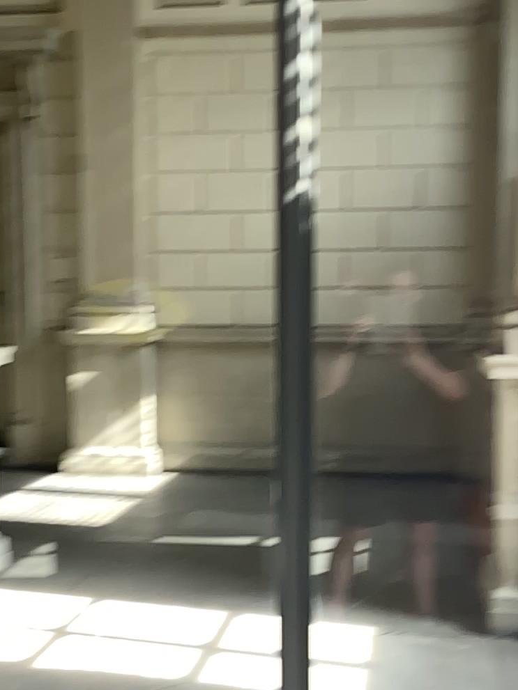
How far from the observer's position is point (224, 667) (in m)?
4.64

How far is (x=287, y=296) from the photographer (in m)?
2.40

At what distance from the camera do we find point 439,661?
15.9 ft

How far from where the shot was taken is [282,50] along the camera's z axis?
2344mm

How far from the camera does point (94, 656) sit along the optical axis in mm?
4748

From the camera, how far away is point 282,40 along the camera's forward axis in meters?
2.34
